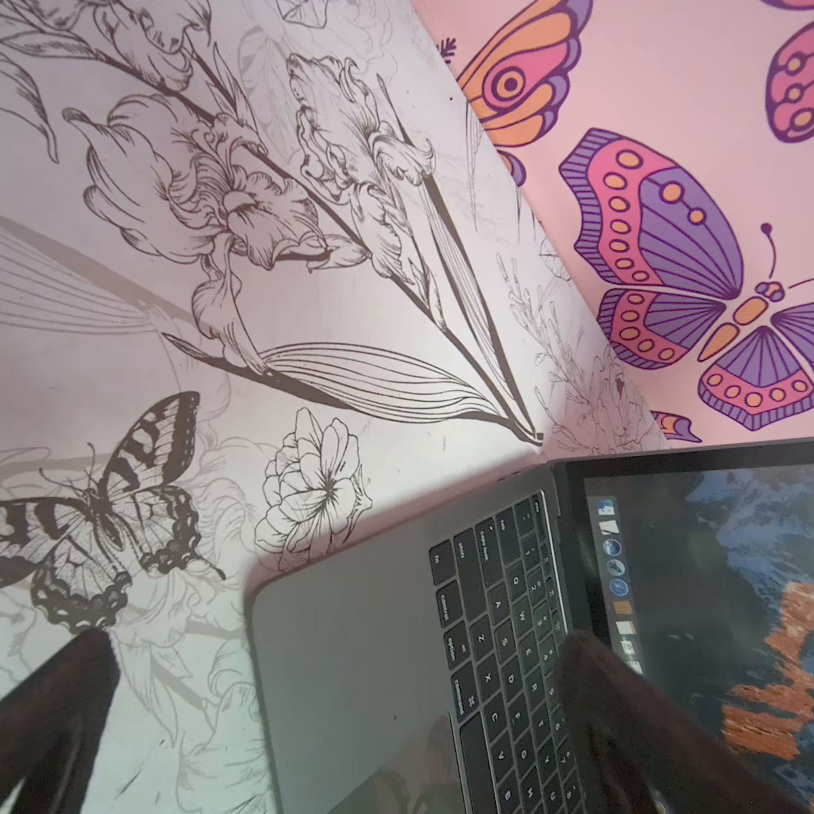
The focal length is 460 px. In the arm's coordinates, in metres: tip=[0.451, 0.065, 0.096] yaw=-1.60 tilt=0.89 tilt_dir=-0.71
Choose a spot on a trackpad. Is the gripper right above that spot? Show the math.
Trackpad: at (417, 781)
Spot straight below the gripper: (194, 588)
Error right in the image: about 0.106 m
Error up in the image: about -0.089 m
Image right, in the arm's axes = (cos(yaw), sin(yaw)) = (cos(-1.60), sin(-1.60)) = (-0.029, -1.000)
Image up, in the arm's axes = (-sin(yaw), cos(yaw)) = (1.000, -0.029)
Move = error right * image right + error up * image up = 0.106 * (-0.029, -1.000) + (-0.089) * (1.000, -0.029) = (-0.092, -0.103) m
New position = tip + move = (0.451, 0.065) + (-0.092, -0.103) = (0.359, -0.038) m
Distance to move = sqrt((-0.092)^2 + (-0.103)^2) = 0.138 m
Lined up (within 0.02 m)? 0.138 >= 0.02, so no
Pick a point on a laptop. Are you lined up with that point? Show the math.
Laptop: at (670, 552)
Spot straight below the gripper: (194, 588)
Error right in the image: about 0.252 m
Error up in the image: about -0.003 m
Image right, in the arm's axes = (cos(yaw), sin(yaw)) = (cos(-1.60), sin(-1.60)) = (-0.029, -1.000)
Image up, in the arm's axes = (-sin(yaw), cos(yaw)) = (1.000, -0.029)
Move = error right * image right + error up * image up = 0.252 * (-0.029, -1.000) + (-0.003) * (1.000, -0.029) = (-0.010, -0.252) m
New position = tip + move = (0.451, 0.065) + (-0.010, -0.252) = (0.441, -0.187) m
Distance to move = sqrt((-0.010)^2 + (-0.252)^2) = 0.252 m
Lined up (within 0.02 m)? 0.252 >= 0.02, so no
